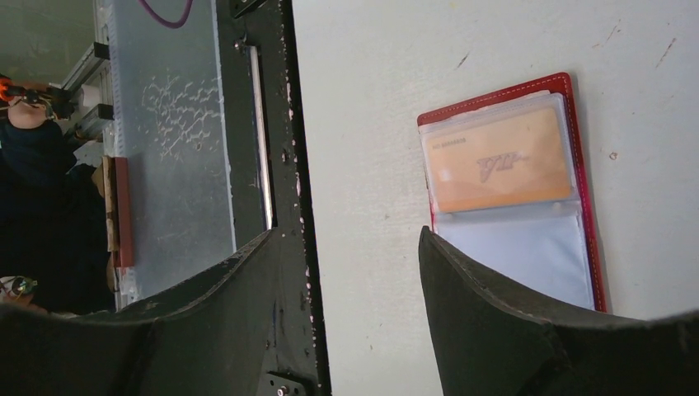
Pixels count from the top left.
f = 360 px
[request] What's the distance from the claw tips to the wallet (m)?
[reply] Roughly 0.132 meters
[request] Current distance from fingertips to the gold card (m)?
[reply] Roughly 0.133 meters
